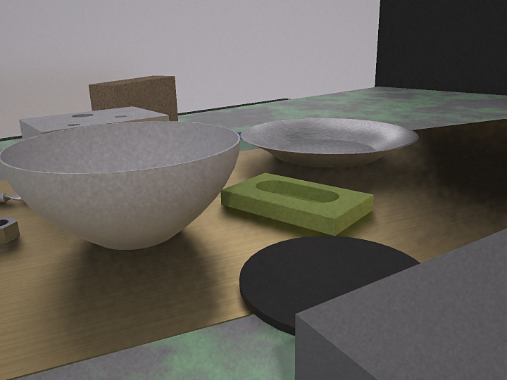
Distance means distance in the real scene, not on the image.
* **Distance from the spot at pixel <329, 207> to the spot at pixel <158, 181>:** 121 mm
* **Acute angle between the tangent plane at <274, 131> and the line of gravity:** 62 degrees
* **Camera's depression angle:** 19 degrees
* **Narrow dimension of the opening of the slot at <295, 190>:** 27 mm
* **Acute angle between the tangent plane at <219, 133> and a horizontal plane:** 83 degrees
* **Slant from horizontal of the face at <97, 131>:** 83 degrees
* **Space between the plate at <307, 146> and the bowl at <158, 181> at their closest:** 93 mm
